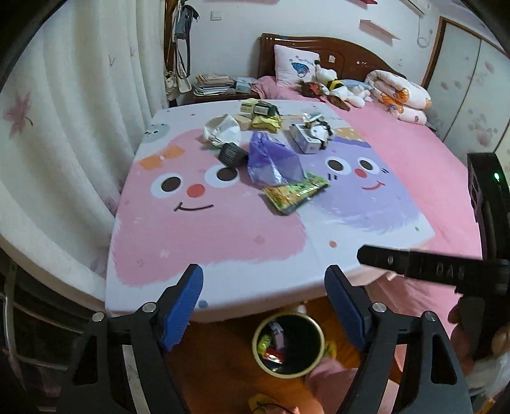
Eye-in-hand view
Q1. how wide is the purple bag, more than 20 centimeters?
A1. No.

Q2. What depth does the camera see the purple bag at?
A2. 34.1 centimeters.

